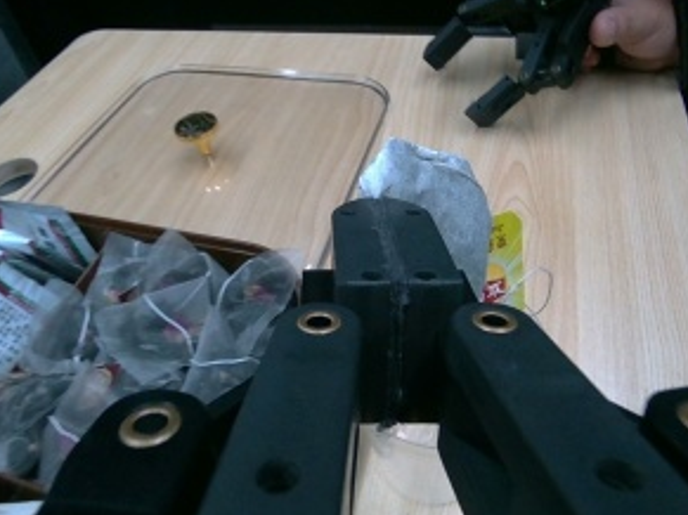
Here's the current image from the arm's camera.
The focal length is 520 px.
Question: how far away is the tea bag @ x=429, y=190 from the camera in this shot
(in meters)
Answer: 0.162

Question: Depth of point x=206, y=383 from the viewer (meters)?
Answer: 0.208

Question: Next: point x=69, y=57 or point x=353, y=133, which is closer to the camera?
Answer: point x=353, y=133

